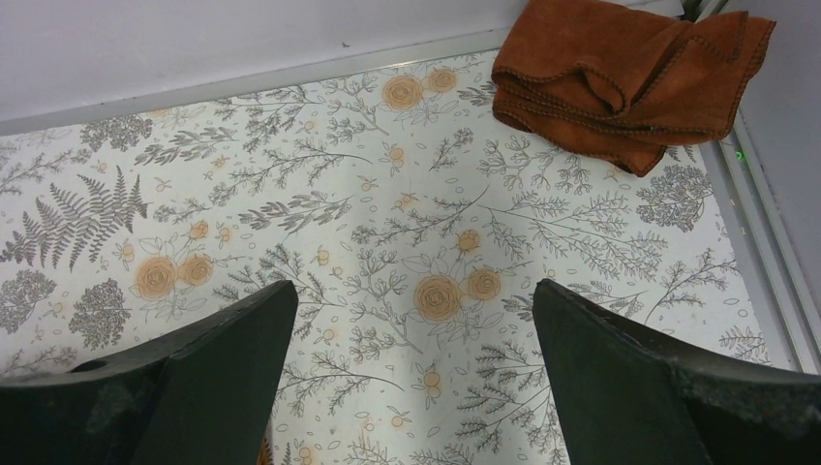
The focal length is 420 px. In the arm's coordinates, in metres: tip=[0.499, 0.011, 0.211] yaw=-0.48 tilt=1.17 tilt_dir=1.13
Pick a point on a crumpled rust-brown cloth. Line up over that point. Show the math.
Crumpled rust-brown cloth: pixel (630, 78)
Where the gripper would land: (443, 331)
Gap right in the image ≈ 0.158 m
Gap up in the image ≈ 0.192 m
Image right, in the arm's axes = (cos(yaw), sin(yaw)) = (cos(-0.48), sin(-0.48)) = (0.887, -0.462)
Image up, in the arm's axes = (-sin(yaw), cos(yaw)) = (0.462, 0.887)
Move = gap right × image right + gap up × image up = 0.158 × (0.887, -0.462) + 0.192 × (0.462, 0.887) = (0.229, 0.097) m
Goal = tip + move = (0.499, 0.011) + (0.229, 0.097) = (0.728, 0.108) m
Distance to move = √(0.229² + 0.097²) = 0.249 m
Lined up before the move (within 0.02 m)? 0.249 ≥ 0.02, so no
